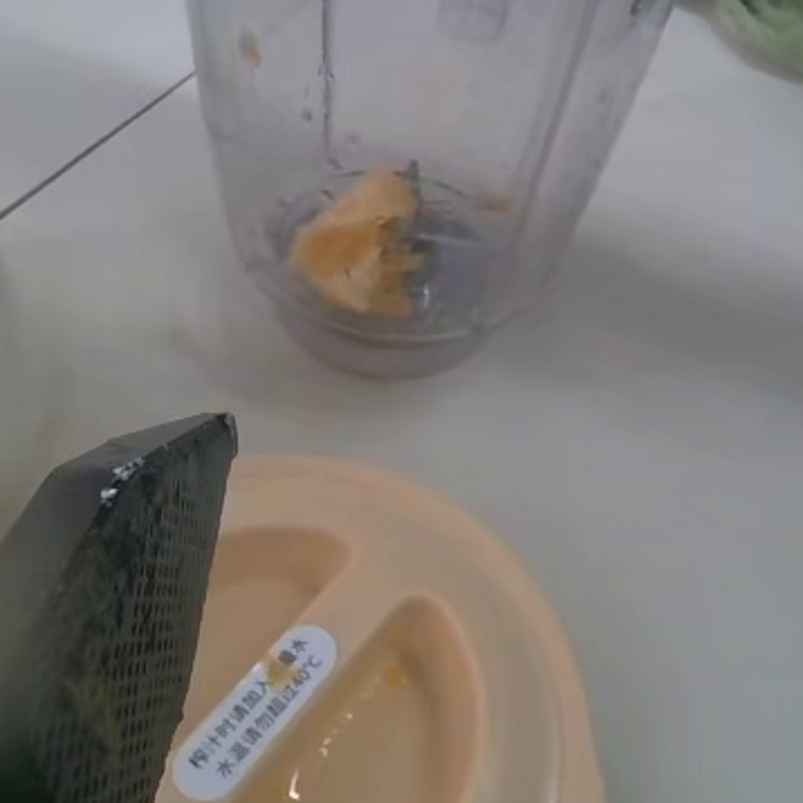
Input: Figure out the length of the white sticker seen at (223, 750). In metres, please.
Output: 0.038 metres.
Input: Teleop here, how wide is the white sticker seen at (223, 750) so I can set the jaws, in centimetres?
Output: 1.1 centimetres.
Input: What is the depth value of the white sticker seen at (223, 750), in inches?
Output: 6.0 inches.
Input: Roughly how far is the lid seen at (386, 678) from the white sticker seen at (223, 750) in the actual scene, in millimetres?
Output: 37 millimetres.
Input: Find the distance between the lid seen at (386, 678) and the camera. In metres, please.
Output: 0.177 metres.
